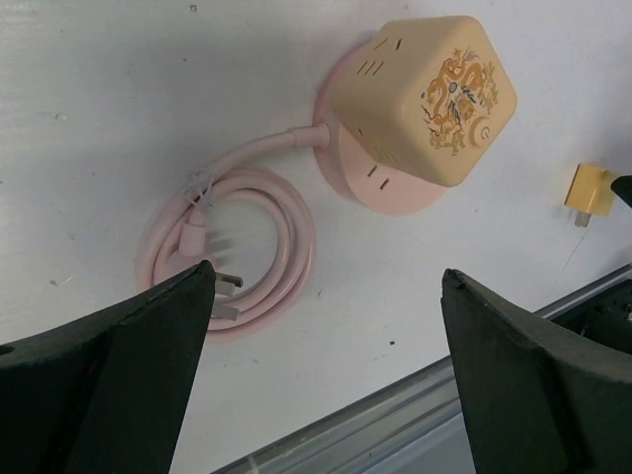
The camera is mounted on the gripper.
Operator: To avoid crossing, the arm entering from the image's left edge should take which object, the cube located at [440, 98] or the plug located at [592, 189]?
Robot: The cube.
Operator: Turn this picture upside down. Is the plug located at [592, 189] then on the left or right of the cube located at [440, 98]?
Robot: Left.
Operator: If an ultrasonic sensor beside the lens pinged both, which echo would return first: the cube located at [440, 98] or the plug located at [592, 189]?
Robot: The cube.
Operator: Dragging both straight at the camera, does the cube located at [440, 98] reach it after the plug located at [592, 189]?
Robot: No.
